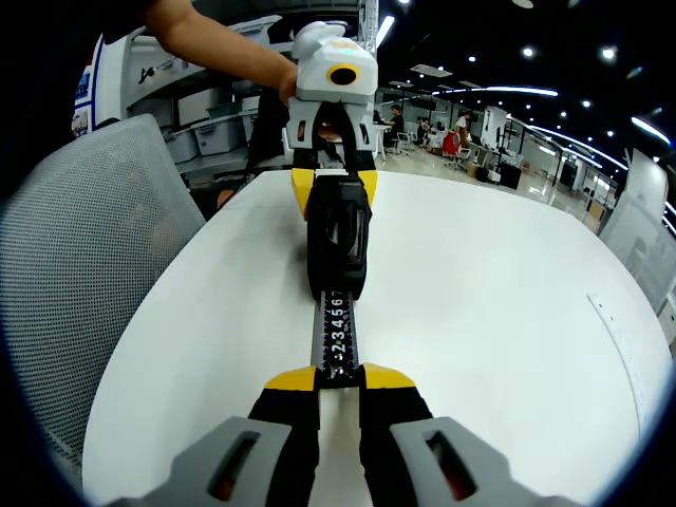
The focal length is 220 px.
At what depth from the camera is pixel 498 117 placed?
11.974 ft

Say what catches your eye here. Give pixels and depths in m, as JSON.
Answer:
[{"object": "blade", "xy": [335, 331], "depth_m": 0.140}, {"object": "case", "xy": [338, 240], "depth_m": 0.155}]

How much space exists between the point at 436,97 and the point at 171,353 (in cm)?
670.4

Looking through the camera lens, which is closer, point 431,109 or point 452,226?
point 452,226

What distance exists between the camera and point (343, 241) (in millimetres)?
154

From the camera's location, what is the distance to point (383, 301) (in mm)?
183

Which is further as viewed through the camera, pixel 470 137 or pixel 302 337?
pixel 470 137

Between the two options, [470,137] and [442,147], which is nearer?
[470,137]

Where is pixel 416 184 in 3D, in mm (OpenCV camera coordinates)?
(163, -168, 452)

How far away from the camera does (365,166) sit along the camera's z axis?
20.4cm

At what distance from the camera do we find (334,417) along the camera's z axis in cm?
10.6

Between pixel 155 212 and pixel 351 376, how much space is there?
0.288 m

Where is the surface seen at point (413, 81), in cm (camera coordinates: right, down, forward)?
(186.1, -470.0, 424.3)

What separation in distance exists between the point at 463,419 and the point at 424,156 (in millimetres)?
5119

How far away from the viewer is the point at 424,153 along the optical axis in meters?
4.597

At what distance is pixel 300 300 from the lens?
18.0cm

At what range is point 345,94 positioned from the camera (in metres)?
0.164

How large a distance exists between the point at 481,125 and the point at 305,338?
6.666 meters
